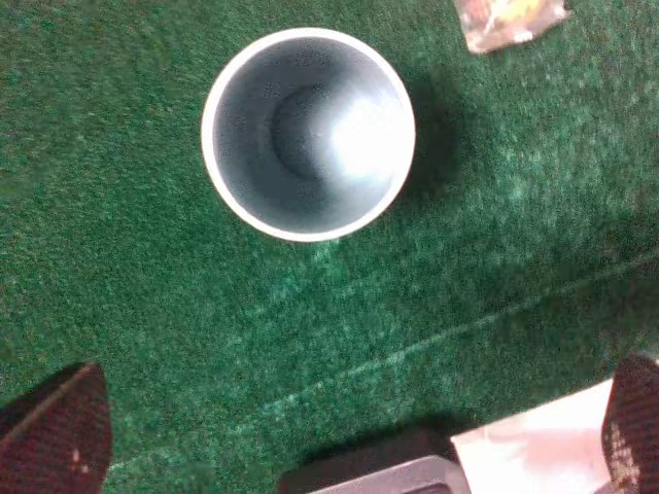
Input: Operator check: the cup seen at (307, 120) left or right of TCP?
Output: Left.
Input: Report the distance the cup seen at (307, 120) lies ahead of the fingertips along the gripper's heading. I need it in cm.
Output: About 21.2 centimeters.
